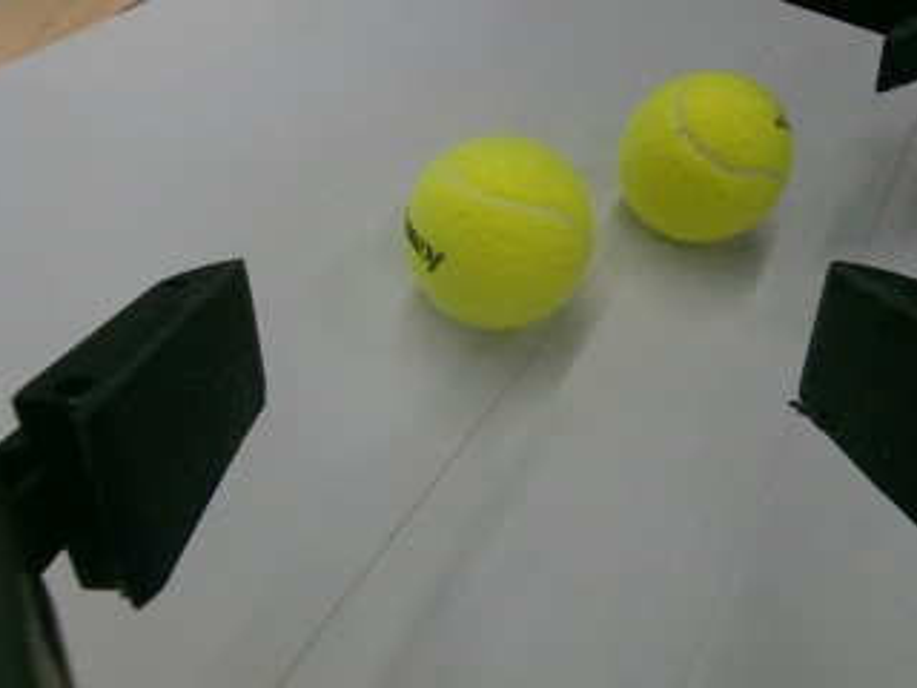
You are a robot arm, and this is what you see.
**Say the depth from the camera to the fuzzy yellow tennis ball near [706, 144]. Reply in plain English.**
The range from the camera to the fuzzy yellow tennis ball near [706, 144] is 8.8 in.

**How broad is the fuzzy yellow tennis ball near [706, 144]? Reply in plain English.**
Side to side, the width of the fuzzy yellow tennis ball near [706, 144] is about 2.5 in.

